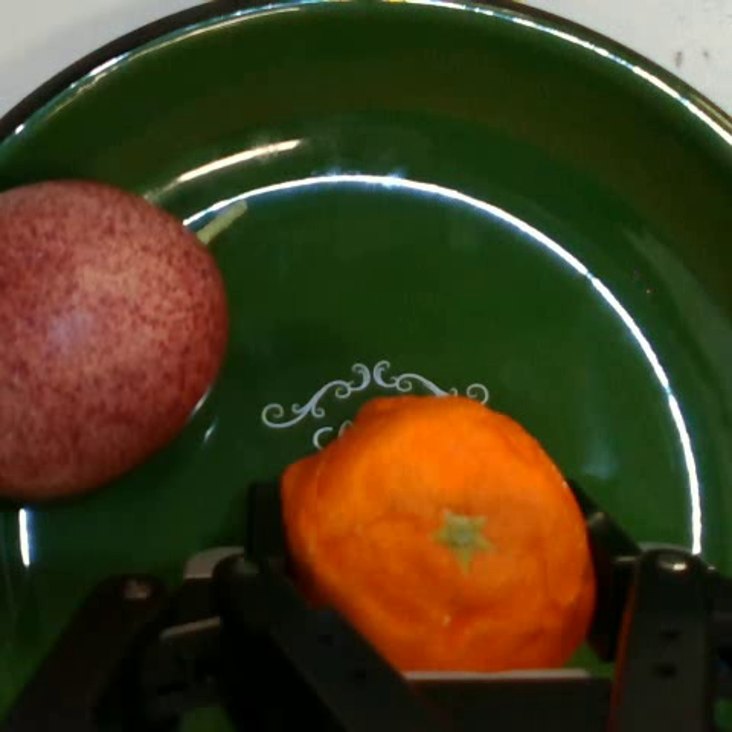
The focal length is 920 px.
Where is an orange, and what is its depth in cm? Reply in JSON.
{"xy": [435, 525], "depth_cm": 14.9}
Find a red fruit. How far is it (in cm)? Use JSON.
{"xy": [52, 346], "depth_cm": 15.9}
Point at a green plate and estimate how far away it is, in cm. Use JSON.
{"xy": [485, 212], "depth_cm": 23.0}
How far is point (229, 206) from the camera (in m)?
0.23
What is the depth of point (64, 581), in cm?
20.7
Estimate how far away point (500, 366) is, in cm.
22.3
